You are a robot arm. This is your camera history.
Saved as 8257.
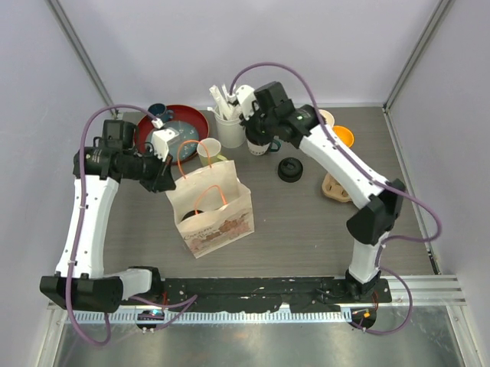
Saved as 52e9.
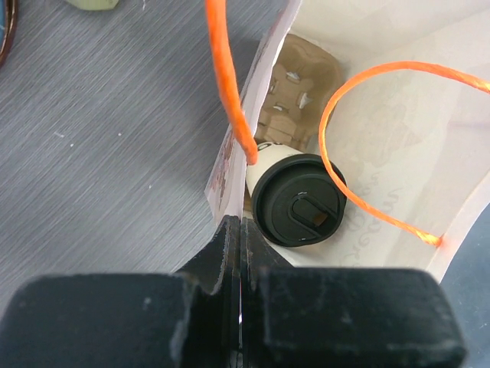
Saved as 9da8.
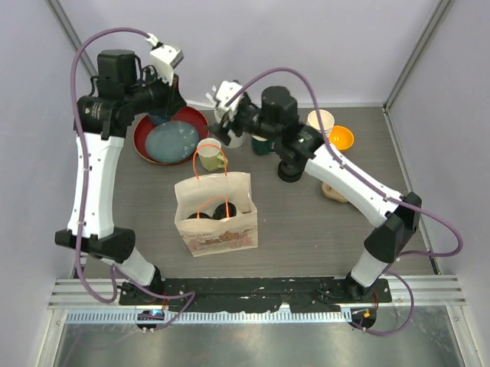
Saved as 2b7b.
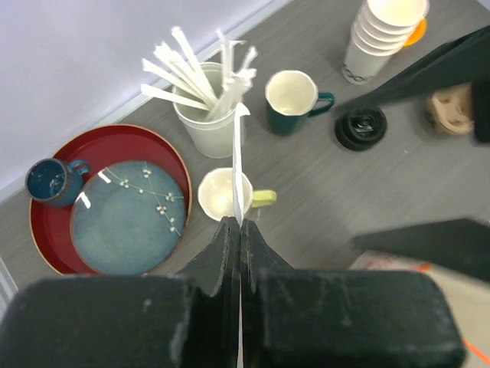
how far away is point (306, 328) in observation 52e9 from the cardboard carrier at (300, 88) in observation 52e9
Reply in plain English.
The 3D distance between the cardboard carrier at (300, 88) in observation 52e9 and point (306, 328) in observation 52e9 comes to 36 cm.

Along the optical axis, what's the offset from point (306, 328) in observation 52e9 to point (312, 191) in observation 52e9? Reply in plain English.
The camera's distance to point (312, 191) in observation 52e9 is greater than its distance to point (306, 328) in observation 52e9 by 23 cm.

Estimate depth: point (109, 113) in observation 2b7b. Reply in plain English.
From the lens, point (109, 113) in observation 2b7b is about 63 cm away.

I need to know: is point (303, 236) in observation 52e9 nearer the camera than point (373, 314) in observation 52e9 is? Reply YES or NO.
NO

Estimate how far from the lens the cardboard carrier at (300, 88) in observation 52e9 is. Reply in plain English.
Measured from the camera, the cardboard carrier at (300, 88) in observation 52e9 is 37 cm away.

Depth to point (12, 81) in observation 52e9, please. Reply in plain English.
From the look of it, point (12, 81) in observation 52e9 is 33 cm from the camera.

